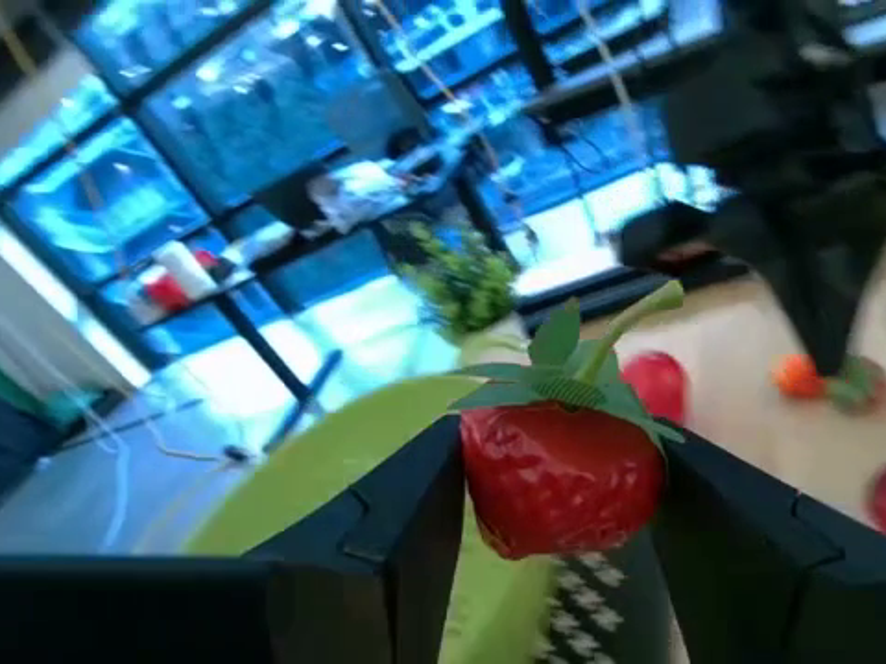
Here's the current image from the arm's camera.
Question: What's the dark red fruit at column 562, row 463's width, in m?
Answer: About 0.030 metres.

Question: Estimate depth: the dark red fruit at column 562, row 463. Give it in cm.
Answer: About 8.8 centimetres.

